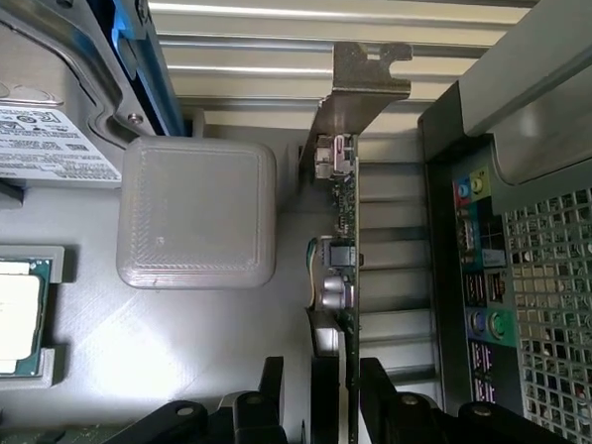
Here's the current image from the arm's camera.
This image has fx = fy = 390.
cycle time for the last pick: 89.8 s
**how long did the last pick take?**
The last pick took 89.8 s.

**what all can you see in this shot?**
A circuit card with a metal bracket, black gripper fingers, a rounded grey square block, part of a labelled metal drive, a chip in a grey holder, and a computer's port panel with a mesh grille.

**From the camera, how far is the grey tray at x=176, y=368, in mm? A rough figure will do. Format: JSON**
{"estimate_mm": 194}

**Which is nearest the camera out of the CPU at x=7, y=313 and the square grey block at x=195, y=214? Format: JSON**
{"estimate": "square grey block"}

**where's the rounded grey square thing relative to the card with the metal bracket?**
It's just to the left of the card.

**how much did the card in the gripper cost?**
Can't tell, the photo doesn't show what it cost.

